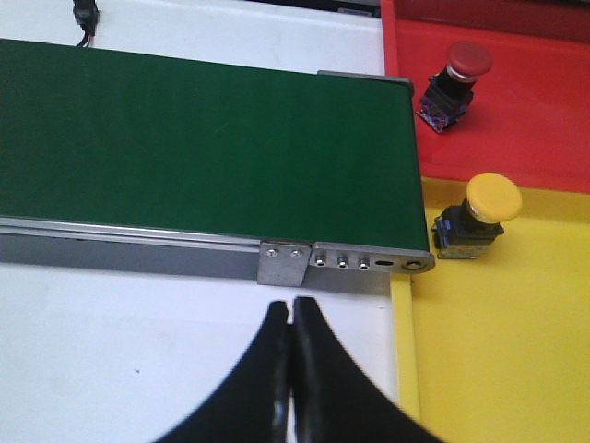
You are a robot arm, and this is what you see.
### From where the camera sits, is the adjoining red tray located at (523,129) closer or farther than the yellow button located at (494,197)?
farther

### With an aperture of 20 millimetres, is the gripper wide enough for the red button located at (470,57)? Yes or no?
No.

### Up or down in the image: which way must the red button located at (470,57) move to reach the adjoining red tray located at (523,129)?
down

